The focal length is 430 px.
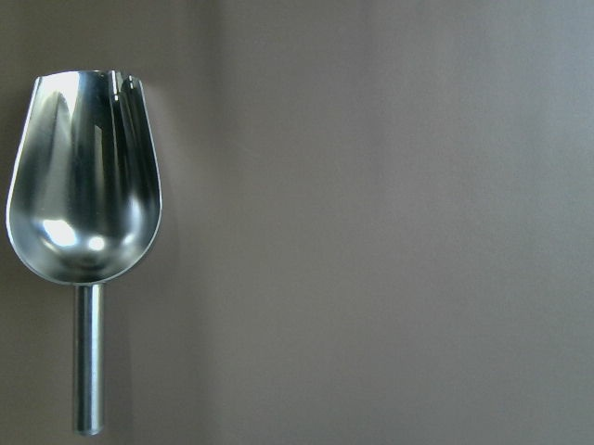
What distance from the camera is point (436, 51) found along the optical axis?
0.31m

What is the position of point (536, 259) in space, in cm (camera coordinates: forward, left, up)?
(32.7, -18.2, -2.9)

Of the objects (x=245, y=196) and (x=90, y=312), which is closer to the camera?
(x=90, y=312)

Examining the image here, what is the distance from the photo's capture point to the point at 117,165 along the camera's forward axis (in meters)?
0.29

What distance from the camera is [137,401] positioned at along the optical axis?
1.062 ft

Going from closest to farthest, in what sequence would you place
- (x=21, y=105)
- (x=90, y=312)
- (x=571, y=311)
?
1. (x=90, y=312)
2. (x=21, y=105)
3. (x=571, y=311)

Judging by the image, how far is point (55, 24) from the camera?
0.978 feet

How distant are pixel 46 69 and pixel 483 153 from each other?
319mm

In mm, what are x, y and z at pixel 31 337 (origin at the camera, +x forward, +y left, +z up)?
(316, 197, -86)

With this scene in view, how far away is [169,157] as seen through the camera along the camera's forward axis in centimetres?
30.9

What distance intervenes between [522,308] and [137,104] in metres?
0.32

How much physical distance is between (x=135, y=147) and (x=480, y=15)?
26.3cm

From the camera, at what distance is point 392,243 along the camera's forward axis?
0.32 metres

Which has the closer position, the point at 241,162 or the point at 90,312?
the point at 90,312

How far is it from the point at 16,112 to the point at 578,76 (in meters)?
0.41

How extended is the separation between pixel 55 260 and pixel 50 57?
14.3cm

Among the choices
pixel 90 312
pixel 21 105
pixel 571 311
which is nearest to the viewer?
pixel 90 312

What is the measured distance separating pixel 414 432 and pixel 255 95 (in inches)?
11.22

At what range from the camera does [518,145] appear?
319mm

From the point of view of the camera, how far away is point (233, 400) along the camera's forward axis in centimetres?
32.7

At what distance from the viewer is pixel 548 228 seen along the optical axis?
32.6cm

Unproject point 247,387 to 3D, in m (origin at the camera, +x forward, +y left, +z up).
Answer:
(0.327, 0.039, -0.126)

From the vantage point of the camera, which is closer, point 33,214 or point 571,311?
point 33,214
